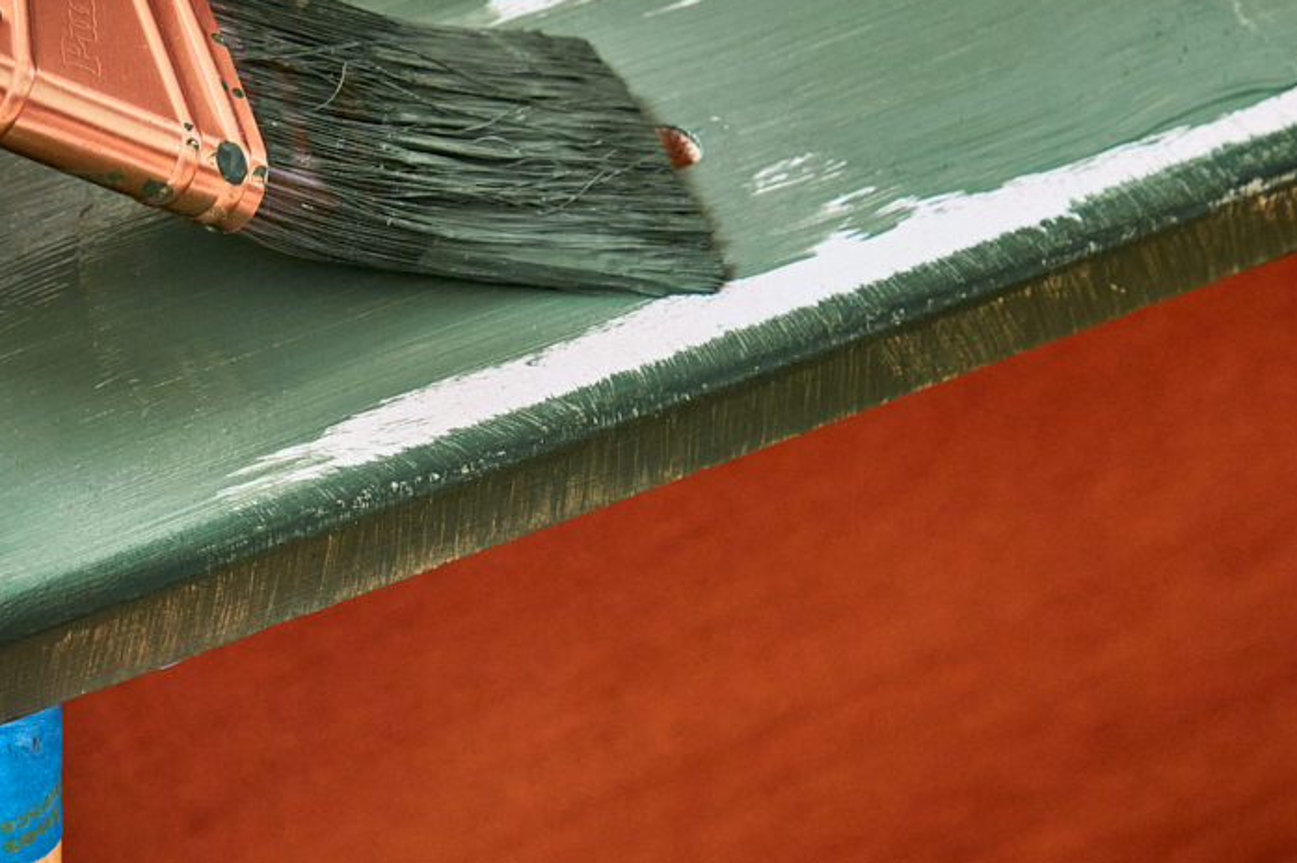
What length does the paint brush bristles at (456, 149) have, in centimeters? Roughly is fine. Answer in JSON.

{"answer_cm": 7}

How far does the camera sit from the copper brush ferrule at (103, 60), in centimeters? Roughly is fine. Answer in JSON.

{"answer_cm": 52}

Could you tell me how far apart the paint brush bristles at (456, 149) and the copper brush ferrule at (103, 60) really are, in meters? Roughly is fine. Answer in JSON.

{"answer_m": 0.06}

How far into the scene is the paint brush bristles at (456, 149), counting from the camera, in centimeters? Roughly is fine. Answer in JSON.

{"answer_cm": 56}

